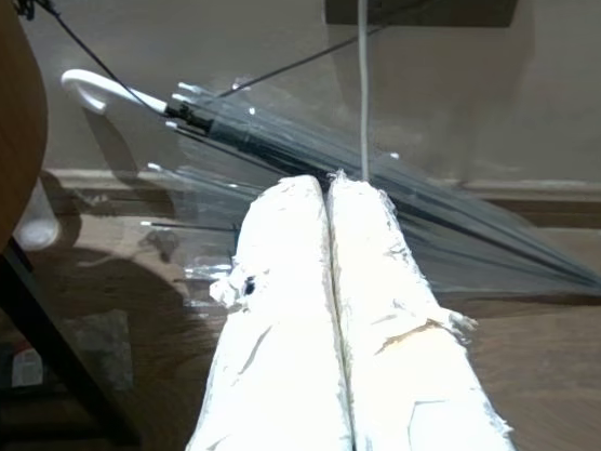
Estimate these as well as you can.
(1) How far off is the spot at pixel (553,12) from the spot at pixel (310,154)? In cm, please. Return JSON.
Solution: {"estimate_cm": 27.9}
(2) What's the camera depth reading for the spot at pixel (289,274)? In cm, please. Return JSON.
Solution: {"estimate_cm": 9.3}
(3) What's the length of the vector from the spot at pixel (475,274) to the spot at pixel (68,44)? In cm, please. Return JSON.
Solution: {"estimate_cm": 52.8}
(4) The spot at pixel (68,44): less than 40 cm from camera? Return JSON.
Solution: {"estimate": false}
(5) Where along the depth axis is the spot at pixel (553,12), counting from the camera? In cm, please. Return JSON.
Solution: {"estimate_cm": 66.8}
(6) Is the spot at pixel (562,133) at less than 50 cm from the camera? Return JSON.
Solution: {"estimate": false}
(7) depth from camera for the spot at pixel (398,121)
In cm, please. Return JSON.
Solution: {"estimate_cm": 80.6}
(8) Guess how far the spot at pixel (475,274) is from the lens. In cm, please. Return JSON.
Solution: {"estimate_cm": 83.9}
